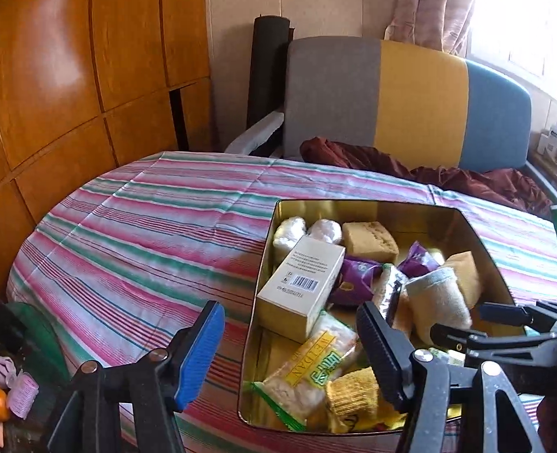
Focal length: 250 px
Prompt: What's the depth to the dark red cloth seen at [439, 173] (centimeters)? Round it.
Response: 47 centimeters

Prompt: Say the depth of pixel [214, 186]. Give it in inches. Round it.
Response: 19 inches

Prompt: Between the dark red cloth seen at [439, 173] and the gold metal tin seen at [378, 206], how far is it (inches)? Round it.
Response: 11 inches

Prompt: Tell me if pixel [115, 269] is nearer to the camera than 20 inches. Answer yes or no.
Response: Yes

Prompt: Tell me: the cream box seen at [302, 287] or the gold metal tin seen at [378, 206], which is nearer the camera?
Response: The cream box

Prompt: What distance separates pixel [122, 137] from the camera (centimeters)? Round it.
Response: 75 centimeters

